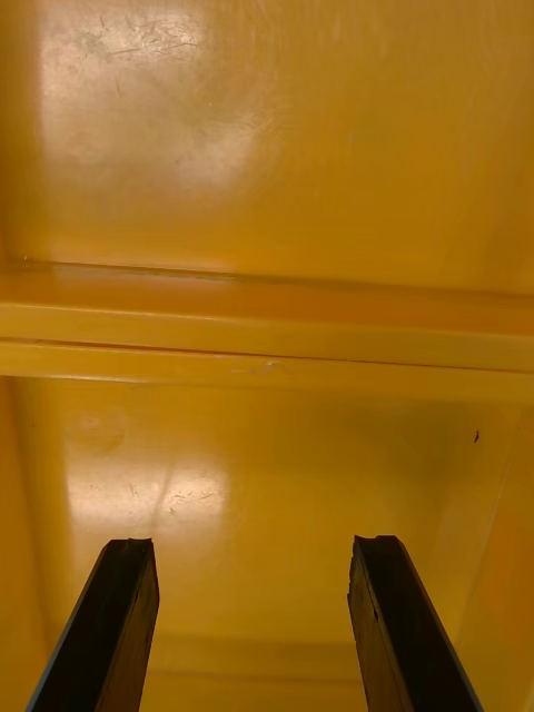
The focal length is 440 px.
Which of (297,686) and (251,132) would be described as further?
(297,686)

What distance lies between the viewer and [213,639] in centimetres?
31.6

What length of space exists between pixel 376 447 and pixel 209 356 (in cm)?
13.8

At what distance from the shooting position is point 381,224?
0.22 metres

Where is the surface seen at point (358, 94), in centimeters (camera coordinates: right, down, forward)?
(4.8, -11.7, 20.2)

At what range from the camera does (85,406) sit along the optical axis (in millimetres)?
255

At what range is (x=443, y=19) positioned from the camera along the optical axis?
191 millimetres

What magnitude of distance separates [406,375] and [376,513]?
14.0 centimetres

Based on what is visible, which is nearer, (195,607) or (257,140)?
(257,140)

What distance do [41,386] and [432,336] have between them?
211 mm

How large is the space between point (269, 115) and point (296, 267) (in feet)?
0.24

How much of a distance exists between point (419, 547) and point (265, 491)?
0.11 meters

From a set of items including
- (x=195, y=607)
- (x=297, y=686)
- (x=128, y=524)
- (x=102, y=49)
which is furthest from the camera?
(x=297, y=686)

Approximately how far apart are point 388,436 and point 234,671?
0.736ft

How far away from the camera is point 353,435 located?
260 millimetres

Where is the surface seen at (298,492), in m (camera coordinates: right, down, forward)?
(0.026, 0.092, 0.273)

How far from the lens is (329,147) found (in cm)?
20.9

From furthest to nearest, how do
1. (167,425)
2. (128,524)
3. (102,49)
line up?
1. (128,524)
2. (167,425)
3. (102,49)

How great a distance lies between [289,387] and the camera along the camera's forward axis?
17.9cm

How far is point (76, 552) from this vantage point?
0.29m

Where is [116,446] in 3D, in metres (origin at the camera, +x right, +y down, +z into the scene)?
(-0.085, 0.061, 0.264)

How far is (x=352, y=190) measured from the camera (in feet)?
0.71

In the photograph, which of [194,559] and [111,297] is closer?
[111,297]
